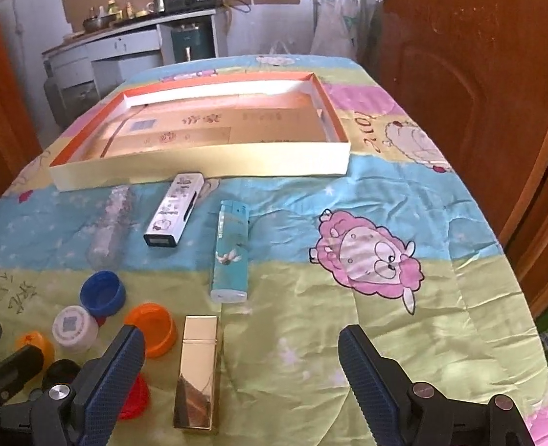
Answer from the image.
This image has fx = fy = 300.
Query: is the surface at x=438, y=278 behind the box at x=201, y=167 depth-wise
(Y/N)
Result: N
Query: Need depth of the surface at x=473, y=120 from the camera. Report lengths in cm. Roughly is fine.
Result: around 54 cm
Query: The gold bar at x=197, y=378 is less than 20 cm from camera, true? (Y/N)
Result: Y
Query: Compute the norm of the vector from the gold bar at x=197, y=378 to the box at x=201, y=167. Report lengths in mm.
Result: around 183 mm
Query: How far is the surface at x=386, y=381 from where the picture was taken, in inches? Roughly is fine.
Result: around 3 in
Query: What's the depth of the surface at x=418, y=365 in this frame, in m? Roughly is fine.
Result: around 0.14 m
